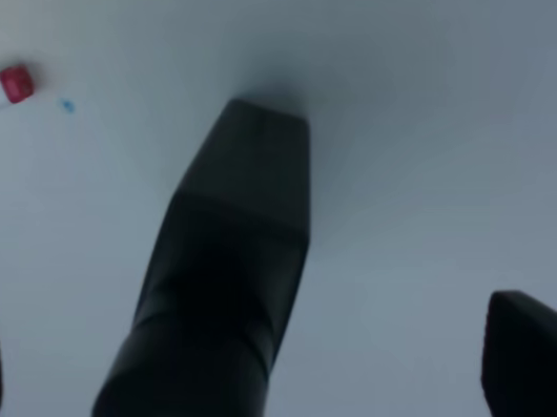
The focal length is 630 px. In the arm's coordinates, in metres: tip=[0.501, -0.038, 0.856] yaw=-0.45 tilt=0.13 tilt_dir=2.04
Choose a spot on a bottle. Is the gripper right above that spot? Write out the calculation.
Bottle: pixel (221, 270)
Where the gripper would land: (244, 328)
Offset right in the image ≈ -0.006 m
Offset up in the image ≈ 0.004 m
Image right, in the arm's axes = (cos(yaw), sin(yaw)) = (cos(-0.45), sin(-0.45)) = (0.900, -0.435)
Image up, in the arm's axes = (-sin(yaw), cos(yaw)) = (0.435, 0.900)
Move = offset right × image right + offset up × image up = -0.006 × (0.900, -0.435) + 0.004 × (0.435, 0.900) = (-0.004, 0.006) m
Target = tip + move = (0.501, -0.038) + (-0.004, 0.006) = (0.497, -0.032) m
Length of the move = √((-0.004)² + 0.006²) = 0.007 m
Lined up (within 0.02 m)? 0.007 < 0.02, so yes
